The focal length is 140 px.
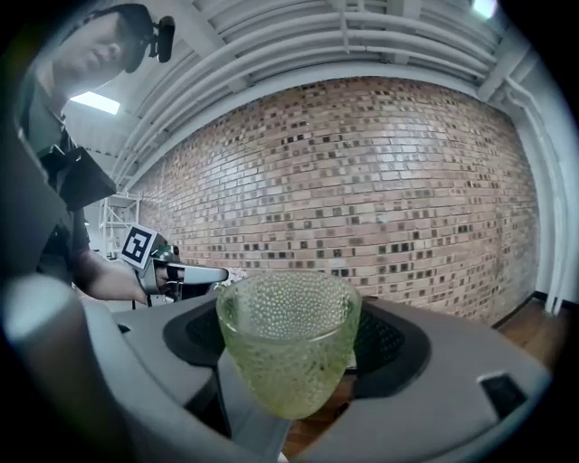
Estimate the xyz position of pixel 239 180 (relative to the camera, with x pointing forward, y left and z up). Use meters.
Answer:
(0.971, 0.382, 0.360)

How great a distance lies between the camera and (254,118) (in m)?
0.960

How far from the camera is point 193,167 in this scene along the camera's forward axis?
1153 millimetres

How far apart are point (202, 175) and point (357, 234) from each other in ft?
4.476

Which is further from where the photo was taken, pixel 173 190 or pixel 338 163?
pixel 173 190

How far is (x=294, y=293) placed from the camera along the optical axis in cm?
8.9

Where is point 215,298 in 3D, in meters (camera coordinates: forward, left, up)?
(0.068, 0.042, -0.041)

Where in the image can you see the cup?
(289, 335)

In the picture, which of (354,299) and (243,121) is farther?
(243,121)

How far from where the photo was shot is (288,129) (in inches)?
34.28

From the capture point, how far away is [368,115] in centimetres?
70.6

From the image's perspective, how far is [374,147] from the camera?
2.307 feet

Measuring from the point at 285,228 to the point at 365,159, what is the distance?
2.159 feet

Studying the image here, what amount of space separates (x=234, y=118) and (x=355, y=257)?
152.6cm

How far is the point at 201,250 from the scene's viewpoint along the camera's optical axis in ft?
3.527

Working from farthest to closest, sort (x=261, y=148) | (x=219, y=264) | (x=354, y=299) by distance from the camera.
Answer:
1. (x=219, y=264)
2. (x=261, y=148)
3. (x=354, y=299)

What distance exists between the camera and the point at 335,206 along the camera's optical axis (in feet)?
2.534

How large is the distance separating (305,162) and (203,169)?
964 mm
